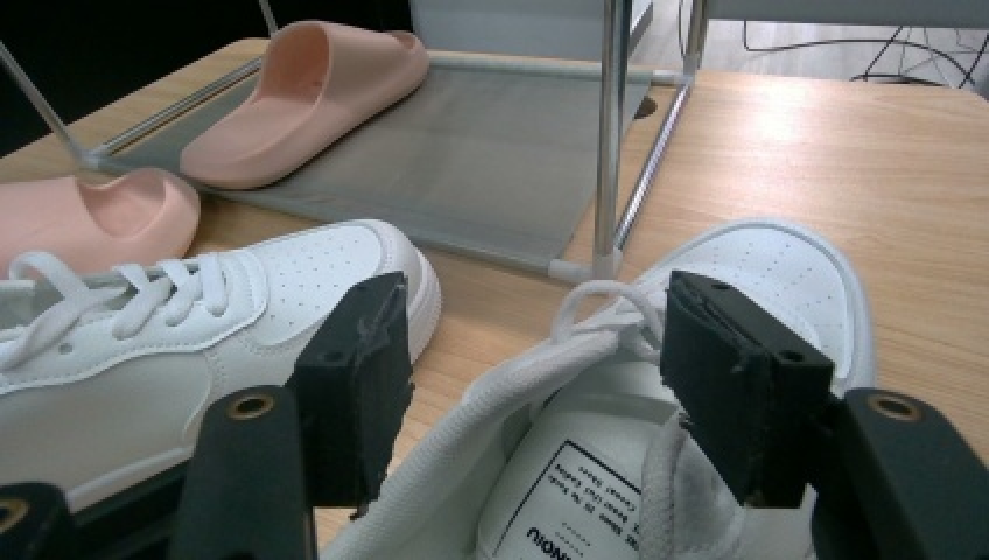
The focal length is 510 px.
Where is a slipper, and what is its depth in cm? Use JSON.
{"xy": [339, 68], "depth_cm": 41.2}
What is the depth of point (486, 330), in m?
0.269
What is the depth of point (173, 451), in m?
0.200
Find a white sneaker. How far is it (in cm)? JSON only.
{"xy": [131, 344], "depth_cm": 18.1}
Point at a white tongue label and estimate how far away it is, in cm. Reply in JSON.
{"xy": [574, 519], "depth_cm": 13.9}
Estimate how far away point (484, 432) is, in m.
0.122
